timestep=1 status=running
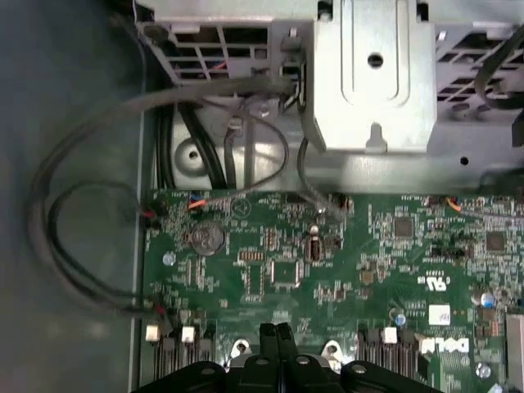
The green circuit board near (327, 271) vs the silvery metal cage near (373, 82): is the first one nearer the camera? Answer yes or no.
No
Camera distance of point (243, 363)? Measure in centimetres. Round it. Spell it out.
Eleven centimetres
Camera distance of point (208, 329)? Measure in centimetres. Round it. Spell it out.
Twenty centimetres
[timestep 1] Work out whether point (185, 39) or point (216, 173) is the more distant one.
Point (216, 173)
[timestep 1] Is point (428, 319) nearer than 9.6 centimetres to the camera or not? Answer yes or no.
No
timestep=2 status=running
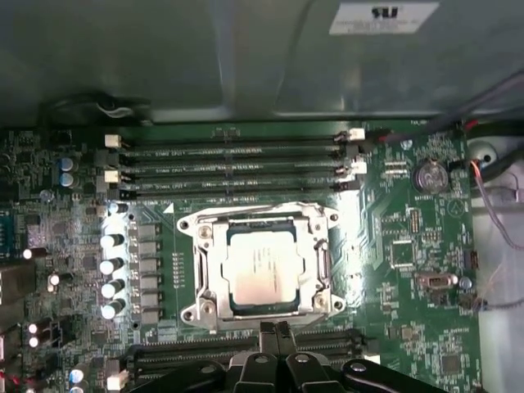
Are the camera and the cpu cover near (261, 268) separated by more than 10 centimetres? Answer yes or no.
Yes
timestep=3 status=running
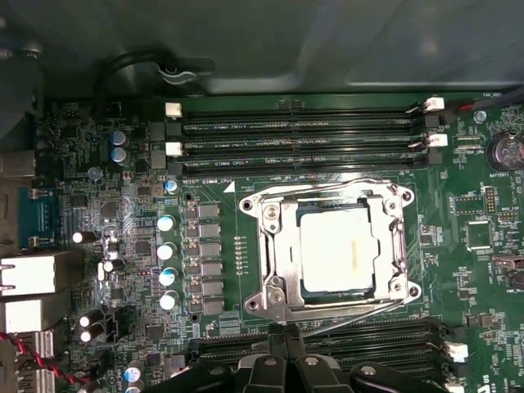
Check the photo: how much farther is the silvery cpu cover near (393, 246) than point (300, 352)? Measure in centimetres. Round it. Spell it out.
Six centimetres
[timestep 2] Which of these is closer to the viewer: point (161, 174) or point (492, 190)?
Point (161, 174)
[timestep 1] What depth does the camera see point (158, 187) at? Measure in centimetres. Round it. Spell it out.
Twenty-two centimetres
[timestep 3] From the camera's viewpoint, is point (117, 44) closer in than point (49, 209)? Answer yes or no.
Yes
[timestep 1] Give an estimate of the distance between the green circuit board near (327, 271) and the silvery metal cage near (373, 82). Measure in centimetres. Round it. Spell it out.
Twelve centimetres
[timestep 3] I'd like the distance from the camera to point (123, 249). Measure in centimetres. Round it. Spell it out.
Seventeen centimetres
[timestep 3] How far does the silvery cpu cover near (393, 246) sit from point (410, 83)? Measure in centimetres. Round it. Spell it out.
Nine centimetres
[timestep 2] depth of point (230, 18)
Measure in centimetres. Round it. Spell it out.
Ten centimetres
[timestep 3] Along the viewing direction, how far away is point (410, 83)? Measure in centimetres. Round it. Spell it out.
Nineteen centimetres
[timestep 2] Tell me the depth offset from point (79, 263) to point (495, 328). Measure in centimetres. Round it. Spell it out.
Three centimetres
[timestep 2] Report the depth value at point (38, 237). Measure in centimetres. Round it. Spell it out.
Nineteen centimetres
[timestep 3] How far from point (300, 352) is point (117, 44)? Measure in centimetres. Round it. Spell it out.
Fourteen centimetres
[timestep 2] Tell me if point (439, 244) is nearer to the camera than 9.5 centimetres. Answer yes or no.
No
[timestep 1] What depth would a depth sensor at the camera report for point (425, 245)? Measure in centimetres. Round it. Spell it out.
Twenty centimetres
